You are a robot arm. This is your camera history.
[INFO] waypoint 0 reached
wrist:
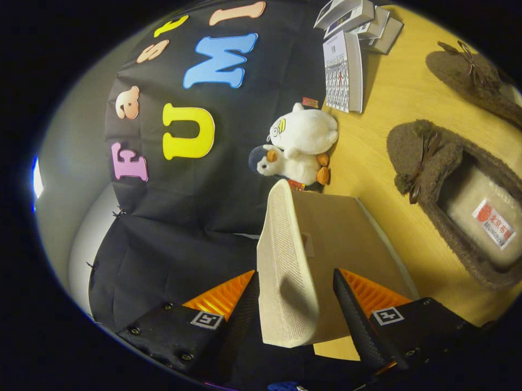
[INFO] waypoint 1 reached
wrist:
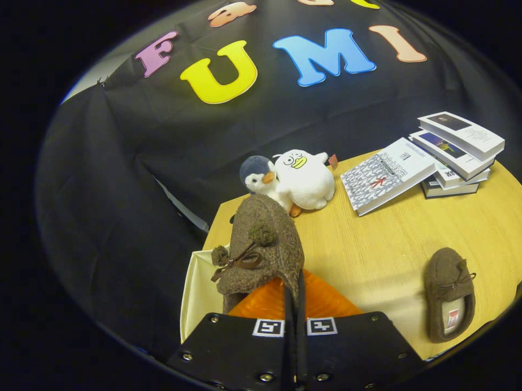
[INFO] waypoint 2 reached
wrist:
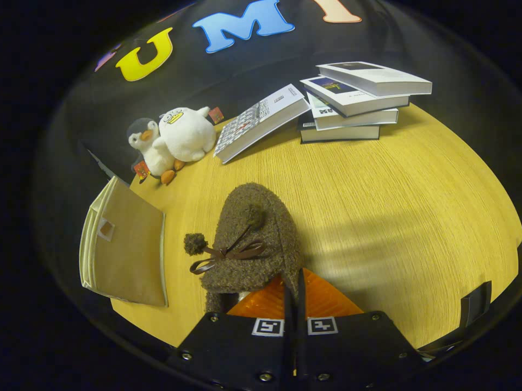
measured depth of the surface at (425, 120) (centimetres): 25.1
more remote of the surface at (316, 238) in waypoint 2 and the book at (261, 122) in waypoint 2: book at (261, 122) in waypoint 2
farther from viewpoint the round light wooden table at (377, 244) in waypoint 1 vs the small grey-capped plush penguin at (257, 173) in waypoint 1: small grey-capped plush penguin
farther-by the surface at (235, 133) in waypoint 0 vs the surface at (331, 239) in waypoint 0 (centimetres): 58.8
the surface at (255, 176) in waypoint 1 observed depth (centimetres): 45.1
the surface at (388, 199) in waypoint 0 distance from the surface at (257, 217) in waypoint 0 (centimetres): 87.1
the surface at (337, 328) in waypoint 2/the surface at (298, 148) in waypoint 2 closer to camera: surface at (337, 328) in waypoint 2
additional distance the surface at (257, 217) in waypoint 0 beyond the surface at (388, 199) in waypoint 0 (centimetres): 82.7
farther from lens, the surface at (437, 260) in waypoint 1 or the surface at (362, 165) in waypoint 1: surface at (362, 165) in waypoint 1
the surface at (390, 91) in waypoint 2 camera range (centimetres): 19.8
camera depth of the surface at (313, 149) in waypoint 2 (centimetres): 32.9
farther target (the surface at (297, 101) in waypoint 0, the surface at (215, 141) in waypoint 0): surface at (215, 141) in waypoint 0
